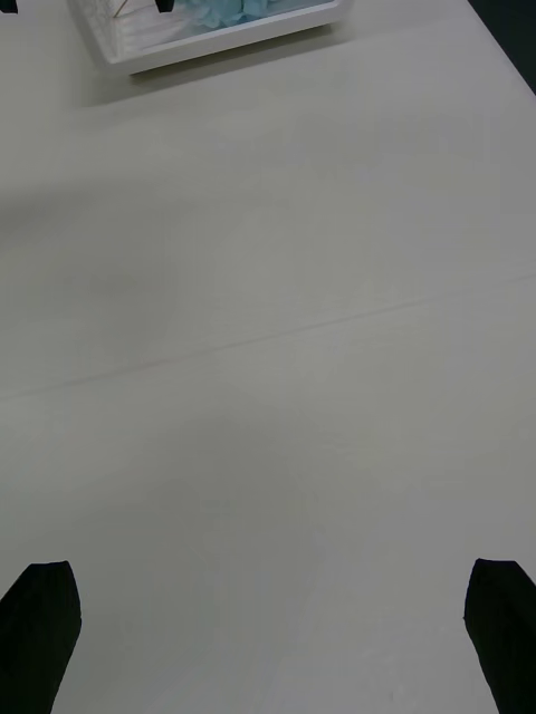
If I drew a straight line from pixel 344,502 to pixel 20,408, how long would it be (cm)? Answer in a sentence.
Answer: The straight-line distance between pixel 344,502 and pixel 20,408 is 32.7 cm.
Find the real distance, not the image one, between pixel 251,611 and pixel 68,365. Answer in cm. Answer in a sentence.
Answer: The direct distance between pixel 251,611 and pixel 68,365 works out to 29.2 cm.
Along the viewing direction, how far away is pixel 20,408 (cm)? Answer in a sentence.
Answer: From where the picture was taken, pixel 20,408 is about 43.7 cm away.
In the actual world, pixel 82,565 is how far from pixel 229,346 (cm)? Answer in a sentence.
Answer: The estimated distance from pixel 229,346 to pixel 82,565 is 23.2 cm.
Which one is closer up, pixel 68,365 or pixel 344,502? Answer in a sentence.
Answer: Of pixel 68,365 and pixel 344,502, the shallower in depth is pixel 344,502.
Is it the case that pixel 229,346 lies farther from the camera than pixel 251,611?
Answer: yes
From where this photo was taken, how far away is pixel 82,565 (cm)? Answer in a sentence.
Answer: In camera coordinates, pixel 82,565 has a depth of 36.8 cm.
